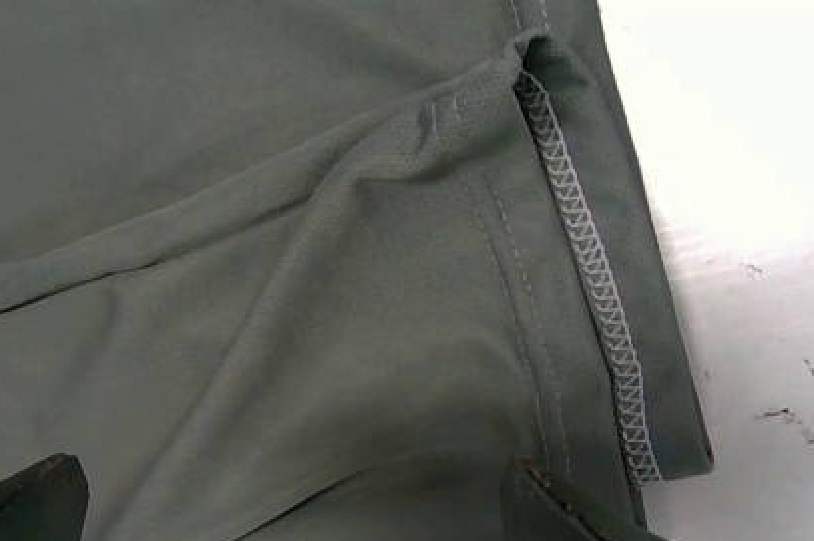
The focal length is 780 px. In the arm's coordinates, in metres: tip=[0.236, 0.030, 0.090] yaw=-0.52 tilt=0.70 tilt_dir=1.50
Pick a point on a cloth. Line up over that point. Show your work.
Cloth: pixel (237, 201)
Going straight down, the gripper lands at: (400, 376)
Offset right in the picture ≈ -0.049 m
Offset up in the picture ≈ 0.048 m
Picture right, in the arm's axes = (cos(yaw), sin(yaw)) = (cos(-0.52), sin(-0.52)) = (0.868, -0.497)
Picture up, in the arm's axes = (-sin(yaw), cos(yaw)) = (0.497, 0.868)
Move = offset right × picture right + offset up × picture up = -0.049 × (0.868, -0.497) + 0.048 × (0.497, 0.868) = (-0.019, 0.066) m
New position = tip + move = (0.236, 0.030) + (-0.019, 0.066) = (0.217, 0.096) m
Distance to move = √((-0.019)² + 0.066²) = 0.069 m
Lined up to begin with (within 0.02 m)? 0.069 ≥ 0.02, so no
